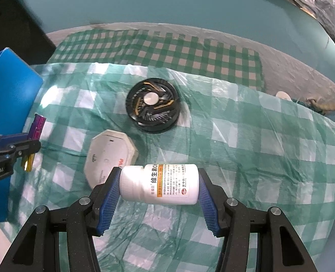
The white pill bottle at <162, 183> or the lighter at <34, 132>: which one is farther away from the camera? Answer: It's the lighter.
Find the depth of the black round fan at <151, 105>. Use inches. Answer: That's 6.1 inches.
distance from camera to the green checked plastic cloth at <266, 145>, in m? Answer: 0.161 metres from the camera.
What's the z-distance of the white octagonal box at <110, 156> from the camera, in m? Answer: 0.151 metres from the camera.
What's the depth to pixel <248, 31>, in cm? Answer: It's about 49.4 centimetres away.
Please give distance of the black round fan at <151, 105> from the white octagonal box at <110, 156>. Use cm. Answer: It's about 6.7 centimetres.
